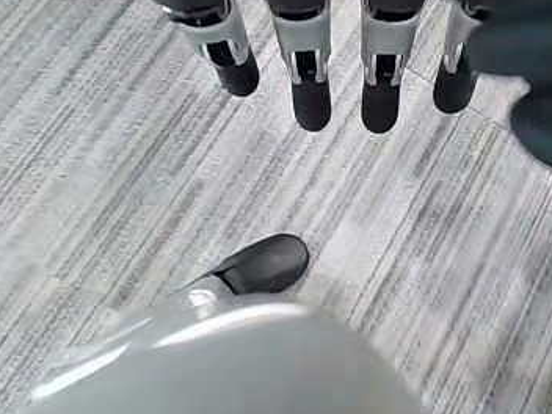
Tell me the distance between the camera and the surface at (367, 195). about 22.4 inches
Tell me the distance between the camera and the surface at (444, 27). about 23.4 inches
Tell me the distance between the camera and the surface at (485, 83). about 23.0 inches
Tell me the distance between the camera and the surface at (328, 305). about 21.8 inches
